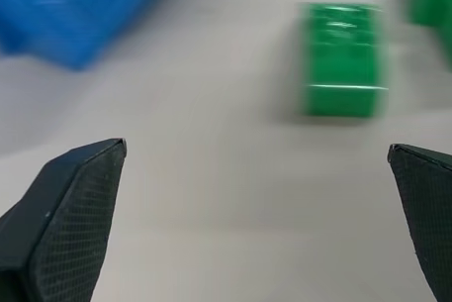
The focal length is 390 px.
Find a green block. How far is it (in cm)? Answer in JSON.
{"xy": [343, 88], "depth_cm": 15.6}
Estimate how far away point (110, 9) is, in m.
0.185
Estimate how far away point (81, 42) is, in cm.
18.2
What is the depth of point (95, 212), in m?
0.080
